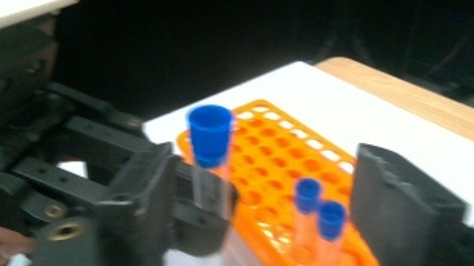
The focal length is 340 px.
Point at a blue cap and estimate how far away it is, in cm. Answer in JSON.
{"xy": [331, 208], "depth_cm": 18.3}
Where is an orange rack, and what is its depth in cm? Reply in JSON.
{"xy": [282, 154], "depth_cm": 32.8}
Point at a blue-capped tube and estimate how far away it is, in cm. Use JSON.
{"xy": [206, 192], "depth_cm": 14.3}
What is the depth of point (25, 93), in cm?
14.5
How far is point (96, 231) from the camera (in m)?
0.07
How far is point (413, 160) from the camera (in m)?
0.36
